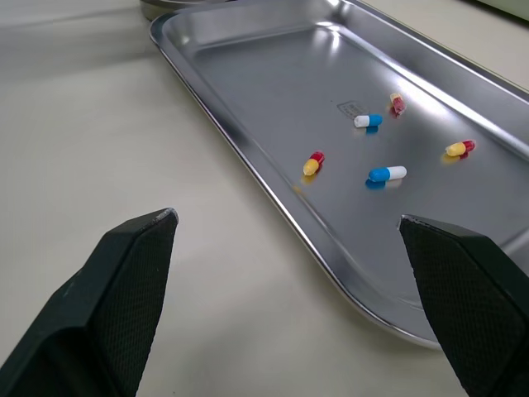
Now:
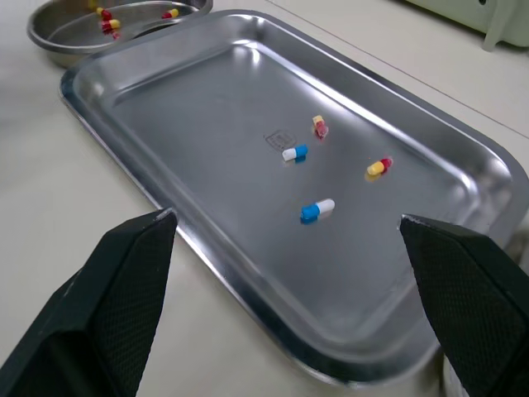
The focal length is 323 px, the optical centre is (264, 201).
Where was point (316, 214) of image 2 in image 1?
[384, 179]
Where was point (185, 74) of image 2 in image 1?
[266, 42]
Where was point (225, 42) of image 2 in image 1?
[308, 21]
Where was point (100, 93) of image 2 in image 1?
[184, 42]
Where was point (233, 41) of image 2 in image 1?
[316, 22]
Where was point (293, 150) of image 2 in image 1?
[366, 117]
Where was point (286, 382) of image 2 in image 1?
[331, 331]
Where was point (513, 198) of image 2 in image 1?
out of view
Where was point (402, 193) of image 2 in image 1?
[483, 180]
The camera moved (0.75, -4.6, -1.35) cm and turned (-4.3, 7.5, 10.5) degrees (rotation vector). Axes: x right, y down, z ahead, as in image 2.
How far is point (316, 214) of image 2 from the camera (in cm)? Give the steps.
In image 1: (384, 179)
Lens distortion: small
With the camera's turn undone = (384, 179) rotated by (4.3, -7.5, -10.5) degrees = (331, 139)
Parallax in y = 139 − 214 = -75 px
Pixels from centre = 139 − 201 = -62 px
Depth = (focal length × move down − pixels from centre × move ahead) ÷ parallax = (323 × (-4.6) − (-62) × (-1.35)) ÷ (-75) = (-1485.8 − 83.7) ÷ (-75) = -1569.5 ÷ (-75) = 20.9 cm
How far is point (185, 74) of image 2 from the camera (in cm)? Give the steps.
In image 1: (266, 42)
Lens distortion: small
With the camera's turn undone = (266, 42) rotated by (4.3, -7.5, -10.5) degrees = (190, 15)
Parallax in y = 15 − 74 = -59 px
Pixels from centre = 15 − 201 = -186 px
Depth = (focal length × move down − pixels from centre × move ahead) ÷ parallax = (323 × (-4.6) − (-186) × (-1.35)) ÷ (-59) = (-1485.8 − 251.1) ÷ (-59) = -1736.9 ÷ (-59) = 29.4 cm
